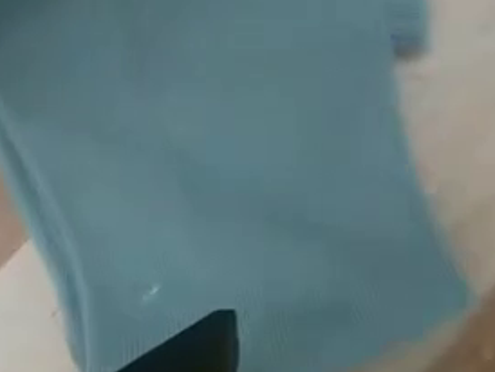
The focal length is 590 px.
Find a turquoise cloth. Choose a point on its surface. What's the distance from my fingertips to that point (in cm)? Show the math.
Where the fingertips would meet: at (379, 338), depth ≈ 11.0 cm
Turquoise cloth: at (174, 60), depth ≈ 15.3 cm
Forward = object depth - fingertip depth = 15.3 - 11.0 = 4.3 cm
Right of the fingertips ≈ -5.0 cm
Down from the fingertips ≈ -6.5 cm
Total distance = √(forward² + right² + down²) = √(4.3² + (-5.0)² + (-6.5)²) = 9.3 cm
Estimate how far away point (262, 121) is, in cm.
15.3
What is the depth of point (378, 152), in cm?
15.3
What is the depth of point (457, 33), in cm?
15.3
